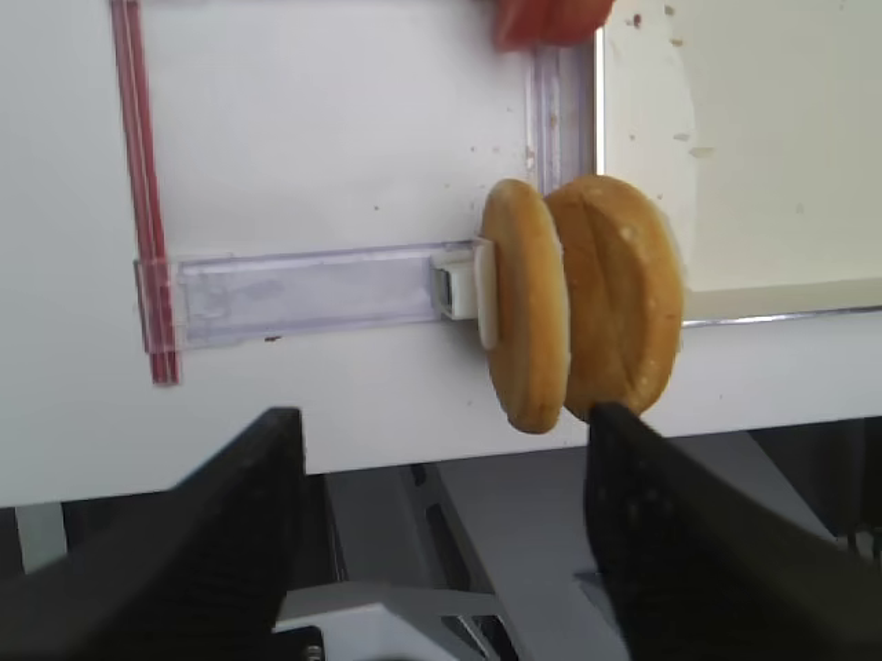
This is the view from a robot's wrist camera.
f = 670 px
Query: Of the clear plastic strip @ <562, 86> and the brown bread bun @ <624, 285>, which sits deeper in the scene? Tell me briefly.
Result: The clear plastic strip, by depth.
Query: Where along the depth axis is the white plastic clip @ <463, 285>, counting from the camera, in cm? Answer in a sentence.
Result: It's about 25.5 cm away.
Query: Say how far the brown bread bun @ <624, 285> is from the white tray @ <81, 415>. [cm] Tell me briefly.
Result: Straight line: 22.6 cm.
